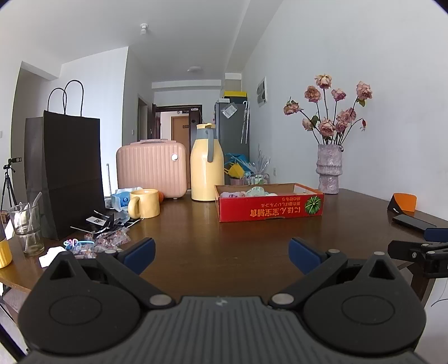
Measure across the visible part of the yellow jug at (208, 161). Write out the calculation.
Actual size: about 13.5 cm
Endpoints: (190, 162), (223, 161)
Size in pixels = sqrt((223 - 190)^2 + (162 - 161)^2) = 33 px
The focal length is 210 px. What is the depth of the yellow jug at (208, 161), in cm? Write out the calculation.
Depth = focal length * actual size / size in pixels = 210 * 13.5 / 33 = 85.9 cm
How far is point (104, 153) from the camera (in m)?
2.720
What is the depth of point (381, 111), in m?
0.725
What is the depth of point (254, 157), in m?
3.146
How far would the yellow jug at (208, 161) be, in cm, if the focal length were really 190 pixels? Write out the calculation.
Depth = focal length * actual size / size in pixels = 190 * 13.5 / 33 = 77.7 cm
